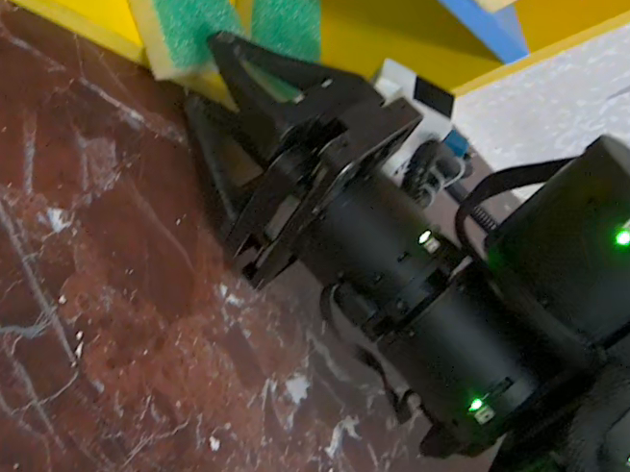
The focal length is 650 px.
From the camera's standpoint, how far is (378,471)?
1.397ft

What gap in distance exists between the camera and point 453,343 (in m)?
0.290

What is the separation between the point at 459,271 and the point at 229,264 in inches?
4.67

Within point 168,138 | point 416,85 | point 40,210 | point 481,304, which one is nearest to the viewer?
point 40,210

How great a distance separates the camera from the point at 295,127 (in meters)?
0.286

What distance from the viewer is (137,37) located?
321 mm

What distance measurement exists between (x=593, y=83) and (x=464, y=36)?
1.346ft

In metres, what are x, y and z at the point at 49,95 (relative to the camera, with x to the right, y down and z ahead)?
(-0.122, -0.060, 0.275)

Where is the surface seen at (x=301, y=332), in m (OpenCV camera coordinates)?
(-0.012, 0.051, 0.397)

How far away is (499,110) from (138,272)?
0.609 m

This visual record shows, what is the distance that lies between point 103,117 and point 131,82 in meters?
0.034

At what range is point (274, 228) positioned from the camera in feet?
1.030

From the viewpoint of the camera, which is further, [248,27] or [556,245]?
[248,27]

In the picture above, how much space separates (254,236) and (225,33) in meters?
0.097

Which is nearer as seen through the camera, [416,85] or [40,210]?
[40,210]

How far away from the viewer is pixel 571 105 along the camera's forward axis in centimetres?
81.2

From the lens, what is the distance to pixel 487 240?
11.03 inches

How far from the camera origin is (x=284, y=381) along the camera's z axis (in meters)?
0.371

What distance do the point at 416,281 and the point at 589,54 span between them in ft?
1.798

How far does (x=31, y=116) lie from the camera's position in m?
0.262

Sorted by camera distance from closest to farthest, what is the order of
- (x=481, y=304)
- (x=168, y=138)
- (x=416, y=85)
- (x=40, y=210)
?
(x=40, y=210) < (x=481, y=304) < (x=168, y=138) < (x=416, y=85)

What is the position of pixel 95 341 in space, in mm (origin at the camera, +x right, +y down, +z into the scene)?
(-93, 42, 264)

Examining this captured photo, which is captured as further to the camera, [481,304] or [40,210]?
[481,304]
